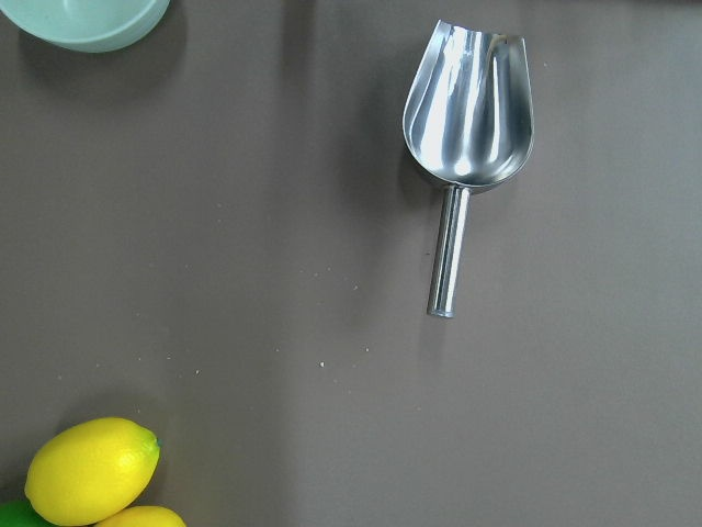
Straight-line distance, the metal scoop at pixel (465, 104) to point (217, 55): 8 in.
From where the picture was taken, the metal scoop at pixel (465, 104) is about 16 in away.
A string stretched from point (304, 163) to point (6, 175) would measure 9 in.
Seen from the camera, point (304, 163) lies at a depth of 16 in.
